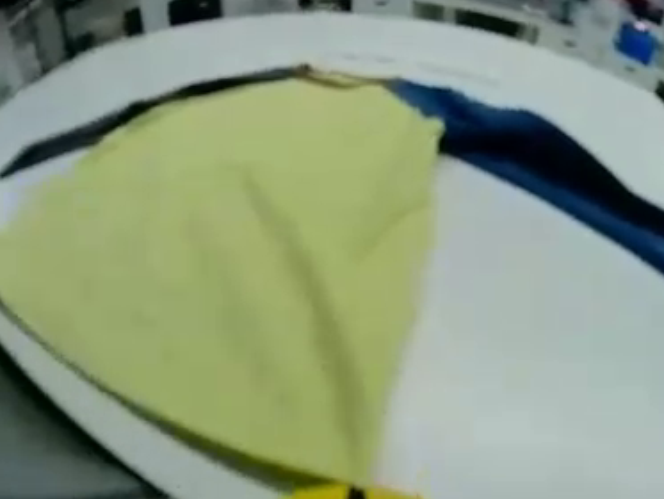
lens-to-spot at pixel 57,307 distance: 0.18 m.
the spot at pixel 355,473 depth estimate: 0.12 m.
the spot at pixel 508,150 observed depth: 0.28 m.
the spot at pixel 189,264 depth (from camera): 0.20 m.
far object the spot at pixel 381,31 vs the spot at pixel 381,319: The spot at pixel 381,31.
